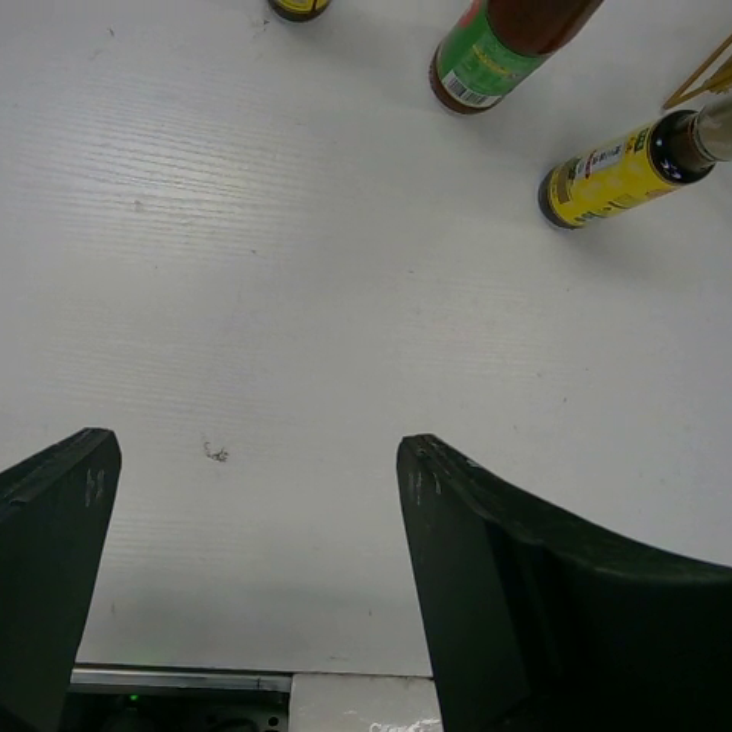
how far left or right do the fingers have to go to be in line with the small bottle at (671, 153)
194mm to the right
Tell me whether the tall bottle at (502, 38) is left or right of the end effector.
Right
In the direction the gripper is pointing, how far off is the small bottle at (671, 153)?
182mm
